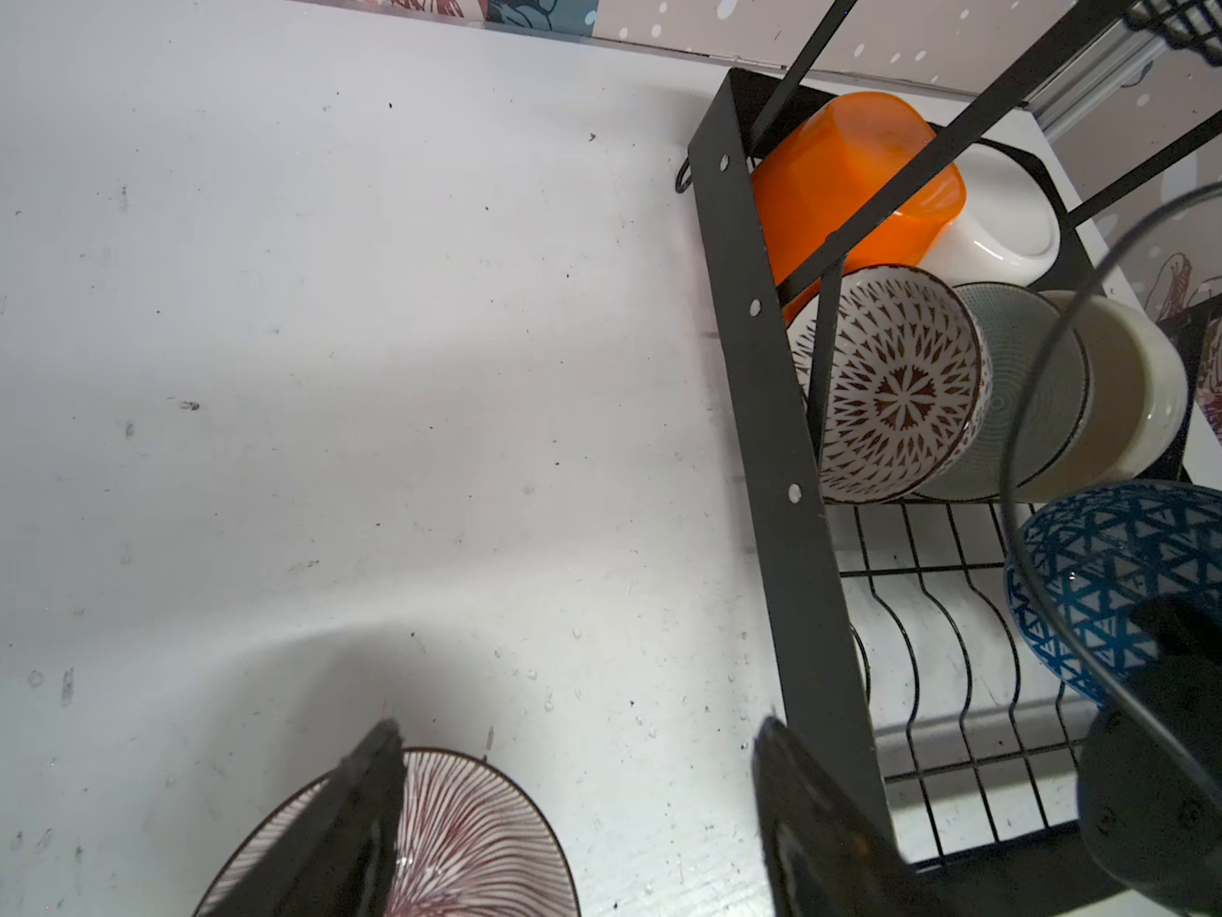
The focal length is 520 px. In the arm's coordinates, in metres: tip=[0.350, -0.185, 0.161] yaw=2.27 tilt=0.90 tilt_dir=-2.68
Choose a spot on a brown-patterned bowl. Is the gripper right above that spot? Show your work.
Brown-patterned bowl: pixel (479, 854)
Spot straight below the gripper: (473, 706)
Offset right in the image ≈ 0.004 m
Offset up in the image ≈ -0.048 m
Image right, in the arm's axes = (cos(yaw), sin(yaw)) = (cos(2.27), sin(2.27)) = (-0.644, 0.765)
Image up, in the arm's axes = (-sin(yaw), cos(yaw)) = (-0.765, -0.644)
Move = offset right × image right + offset up × image up = 0.004 × (-0.644, 0.765) + (-0.048) × (-0.765, -0.644) = (0.034, 0.034) m
Target = tip + move = (0.350, -0.185) + (0.034, 0.034) = (0.384, -0.151) m
Length of the move = √(0.034² + 0.034²) = 0.048 m
Lined up (within 0.02 m)? 0.048 ≥ 0.02, so no
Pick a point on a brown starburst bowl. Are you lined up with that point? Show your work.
Brown starburst bowl: pixel (911, 361)
Spot straight below the gripper: (473, 706)
Offset right in the image ≈ 0.208 m
Offset up in the image ≈ 0.152 m
Image right, in the arm's axes = (cos(yaw), sin(yaw)) = (cos(2.27), sin(2.27)) = (-0.644, 0.765)
Image up, in the arm's axes = (-sin(yaw), cos(yaw)) = (-0.765, -0.644)
Move = offset right × image right + offset up × image up = 0.208 × (-0.644, 0.765) + 0.152 × (-0.765, -0.644) = (-0.250, 0.061) m
Target = tip + move = (0.350, -0.185) + (-0.250, 0.061) = (0.100, -0.124) m
Length of the move = √((-0.250)² + 0.061²) = 0.257 m
Lined up (within 0.02 m)? 0.257 ≥ 0.02, so no
